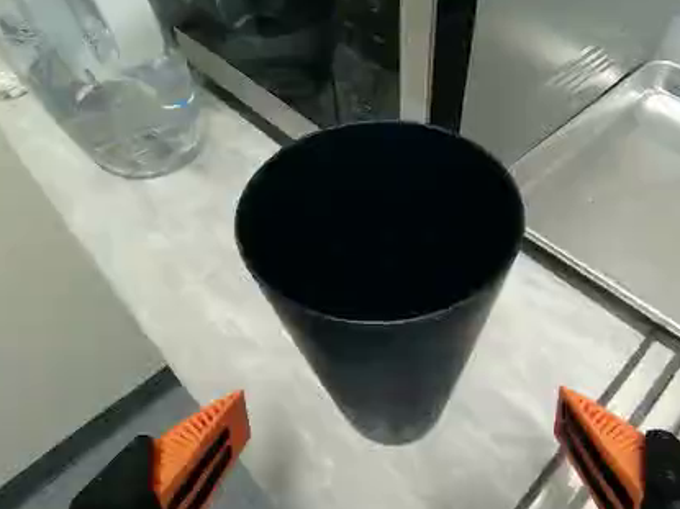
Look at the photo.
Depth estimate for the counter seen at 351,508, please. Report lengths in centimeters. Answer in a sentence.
The counter seen at 351,508 appears at a camera distance of 21.3 centimetres.

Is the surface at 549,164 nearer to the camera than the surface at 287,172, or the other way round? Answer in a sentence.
The nearer to the camera, of the surface at 287,172 and the surface at 549,164, is the surface at 287,172.

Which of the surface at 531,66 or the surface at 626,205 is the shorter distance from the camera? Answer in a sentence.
Out of the surface at 531,66 and the surface at 626,205, closest to the camera is the surface at 531,66.

